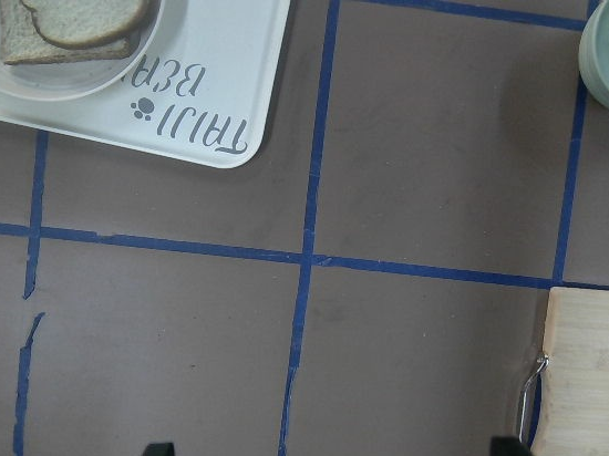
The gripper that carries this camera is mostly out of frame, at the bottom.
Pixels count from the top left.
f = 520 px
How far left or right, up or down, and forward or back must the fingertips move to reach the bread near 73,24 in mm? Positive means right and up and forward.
-186, 221, 275
